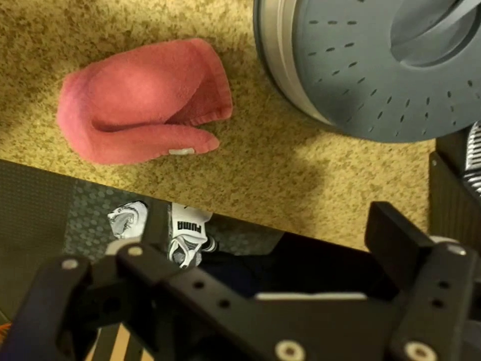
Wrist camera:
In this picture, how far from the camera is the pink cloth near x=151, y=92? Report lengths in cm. About 36.4 cm
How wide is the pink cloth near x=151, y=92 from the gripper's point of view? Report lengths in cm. About 11.1 cm
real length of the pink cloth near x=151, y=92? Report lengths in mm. About 179 mm
